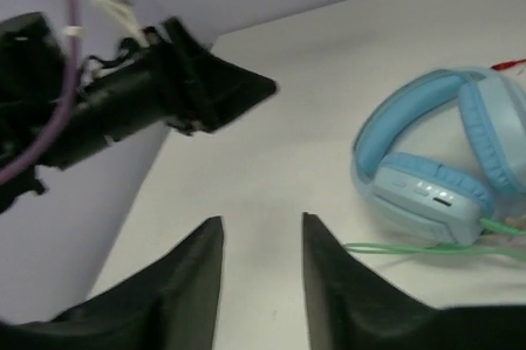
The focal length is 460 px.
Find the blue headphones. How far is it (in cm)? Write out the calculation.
Position in the image: (436, 201)
Opposite edges: (379, 212), (523, 92)
Apparent size = sqrt((523 - 379)**2 + (212 - 92)**2) = 187 px
Actual size ~ 15.9 cm
Depth = focal length * actual size / apparent size = 460 * 15.9 / 187 = 39.1 cm
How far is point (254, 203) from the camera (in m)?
0.653
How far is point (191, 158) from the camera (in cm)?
82.0
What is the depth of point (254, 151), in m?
0.714
